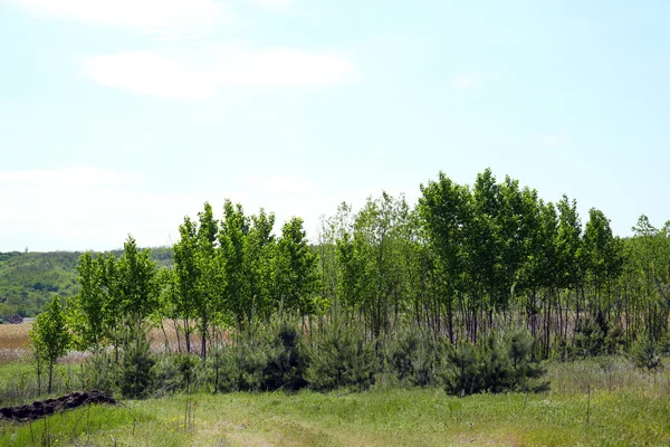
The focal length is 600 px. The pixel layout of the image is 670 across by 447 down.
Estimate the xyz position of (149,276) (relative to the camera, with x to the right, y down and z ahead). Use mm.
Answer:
(-12333, 3518, 40031)

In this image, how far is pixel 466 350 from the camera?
24.0m

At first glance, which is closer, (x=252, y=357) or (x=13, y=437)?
(x=13, y=437)

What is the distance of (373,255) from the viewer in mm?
41469

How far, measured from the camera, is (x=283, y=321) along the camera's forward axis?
2838cm

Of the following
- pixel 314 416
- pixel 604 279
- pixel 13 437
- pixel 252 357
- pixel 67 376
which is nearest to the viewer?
pixel 13 437

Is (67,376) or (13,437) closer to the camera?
(13,437)

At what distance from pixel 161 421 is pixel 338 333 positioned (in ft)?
34.2

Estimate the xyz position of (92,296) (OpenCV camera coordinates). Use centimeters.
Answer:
(-1604, 483, 3984)

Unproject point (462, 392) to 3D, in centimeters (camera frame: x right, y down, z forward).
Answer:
(493, 652, 2325)

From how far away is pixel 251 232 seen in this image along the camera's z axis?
1714 inches

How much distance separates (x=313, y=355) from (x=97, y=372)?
32.1 feet

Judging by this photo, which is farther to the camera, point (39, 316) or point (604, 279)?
point (604, 279)

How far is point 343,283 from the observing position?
3975cm

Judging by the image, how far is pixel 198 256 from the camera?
42.3 meters

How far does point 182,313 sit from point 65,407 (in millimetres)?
22975

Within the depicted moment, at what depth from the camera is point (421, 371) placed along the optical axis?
89.6ft

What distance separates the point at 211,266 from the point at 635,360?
25844 millimetres

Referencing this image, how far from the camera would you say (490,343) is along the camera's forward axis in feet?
79.6

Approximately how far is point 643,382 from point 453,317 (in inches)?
1433

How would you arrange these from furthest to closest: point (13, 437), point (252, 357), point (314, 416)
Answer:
point (252, 357)
point (314, 416)
point (13, 437)

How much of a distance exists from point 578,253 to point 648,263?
27.7 feet

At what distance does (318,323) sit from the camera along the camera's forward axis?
3111 centimetres
